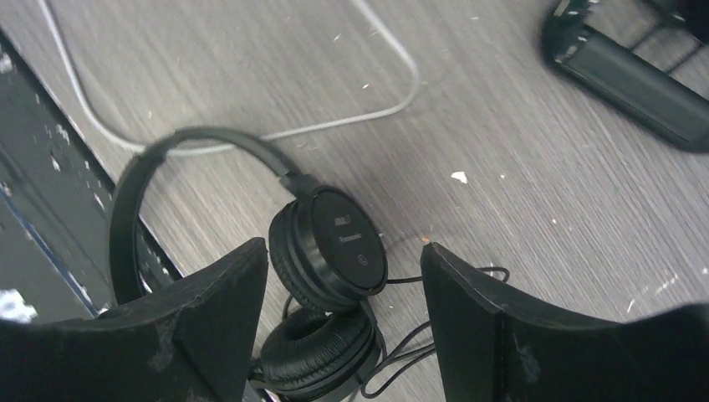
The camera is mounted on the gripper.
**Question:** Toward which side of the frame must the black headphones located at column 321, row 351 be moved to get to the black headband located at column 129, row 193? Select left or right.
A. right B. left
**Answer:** B

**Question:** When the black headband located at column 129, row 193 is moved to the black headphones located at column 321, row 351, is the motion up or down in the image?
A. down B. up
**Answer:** A

